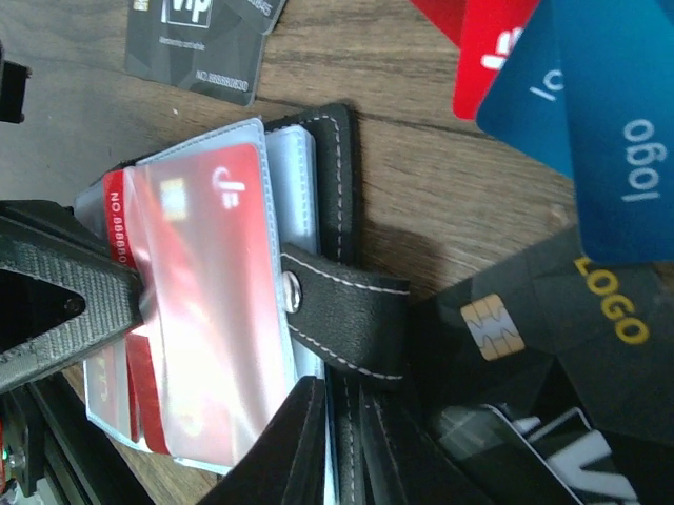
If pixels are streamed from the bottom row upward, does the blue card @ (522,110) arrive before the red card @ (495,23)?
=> Yes
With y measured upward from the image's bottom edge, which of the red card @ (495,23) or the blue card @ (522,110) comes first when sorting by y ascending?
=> The blue card
